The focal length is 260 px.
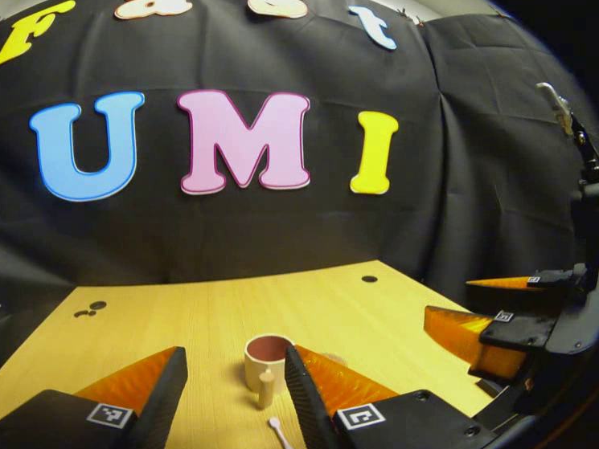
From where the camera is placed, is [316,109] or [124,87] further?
[316,109]

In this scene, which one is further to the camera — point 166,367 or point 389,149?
point 389,149

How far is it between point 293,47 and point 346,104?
0.251 metres

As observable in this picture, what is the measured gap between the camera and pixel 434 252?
0.925m

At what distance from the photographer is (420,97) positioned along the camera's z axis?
77.8 cm

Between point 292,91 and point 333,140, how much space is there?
19.4 centimetres

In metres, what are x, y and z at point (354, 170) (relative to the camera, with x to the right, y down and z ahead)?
(0.170, -0.182, 0.753)

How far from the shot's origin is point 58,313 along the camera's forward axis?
40.6 cm

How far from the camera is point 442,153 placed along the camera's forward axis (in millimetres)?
854

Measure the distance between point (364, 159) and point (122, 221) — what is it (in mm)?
725

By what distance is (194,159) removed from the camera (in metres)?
0.586

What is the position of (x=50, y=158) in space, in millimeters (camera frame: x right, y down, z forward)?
(-610, -211, 401)

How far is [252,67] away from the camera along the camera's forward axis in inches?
22.29

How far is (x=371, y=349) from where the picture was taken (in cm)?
45.0

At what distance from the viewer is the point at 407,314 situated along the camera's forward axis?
578mm

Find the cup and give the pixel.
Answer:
(268, 358)

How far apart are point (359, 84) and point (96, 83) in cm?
74.9

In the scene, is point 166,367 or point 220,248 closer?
point 166,367
